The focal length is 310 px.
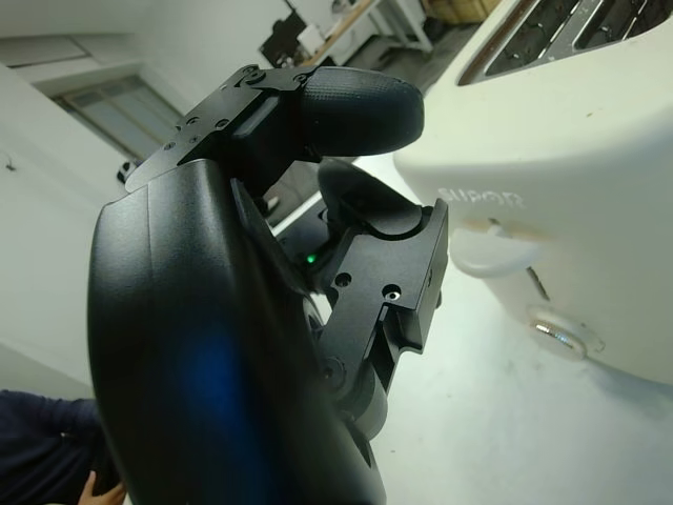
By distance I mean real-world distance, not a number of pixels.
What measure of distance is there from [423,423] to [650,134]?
22.5cm

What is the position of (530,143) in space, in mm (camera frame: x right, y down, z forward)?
(64, -32, 99)

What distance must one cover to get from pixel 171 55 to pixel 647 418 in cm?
428.3

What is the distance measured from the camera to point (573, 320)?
0.152m

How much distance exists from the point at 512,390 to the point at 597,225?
0.152 m

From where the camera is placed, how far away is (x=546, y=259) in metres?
0.126

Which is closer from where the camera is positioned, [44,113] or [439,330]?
[439,330]

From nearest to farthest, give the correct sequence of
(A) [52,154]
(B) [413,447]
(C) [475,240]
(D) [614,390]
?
(C) [475,240], (D) [614,390], (B) [413,447], (A) [52,154]

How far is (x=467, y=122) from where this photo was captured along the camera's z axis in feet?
0.429

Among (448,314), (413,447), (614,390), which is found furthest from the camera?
(448,314)

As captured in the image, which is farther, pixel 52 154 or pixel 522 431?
pixel 52 154

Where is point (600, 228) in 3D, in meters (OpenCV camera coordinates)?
(0.086, -0.005, 0.098)

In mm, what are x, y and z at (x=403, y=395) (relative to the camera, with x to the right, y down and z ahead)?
(62, 125, 258)

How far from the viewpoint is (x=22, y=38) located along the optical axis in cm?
225.6

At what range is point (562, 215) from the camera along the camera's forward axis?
0.336 ft

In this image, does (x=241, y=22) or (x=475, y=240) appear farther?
(x=241, y=22)

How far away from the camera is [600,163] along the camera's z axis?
0.272 ft

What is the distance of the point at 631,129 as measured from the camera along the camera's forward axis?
0.078 m

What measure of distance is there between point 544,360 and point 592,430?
0.150ft

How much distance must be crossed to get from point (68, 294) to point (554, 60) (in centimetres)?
196.7

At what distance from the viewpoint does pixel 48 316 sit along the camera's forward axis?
1.390 m

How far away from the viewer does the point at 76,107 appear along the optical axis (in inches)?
99.14

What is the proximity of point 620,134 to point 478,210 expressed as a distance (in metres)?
0.055
